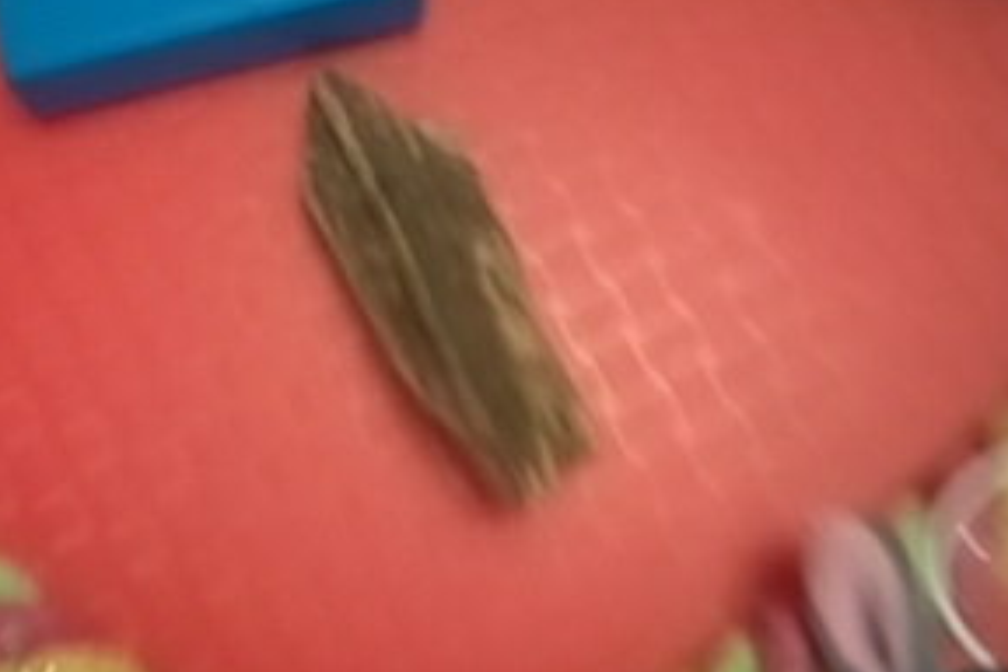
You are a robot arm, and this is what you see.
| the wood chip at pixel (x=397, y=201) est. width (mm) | 22 |
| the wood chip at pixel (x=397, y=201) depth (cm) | 15.9 |
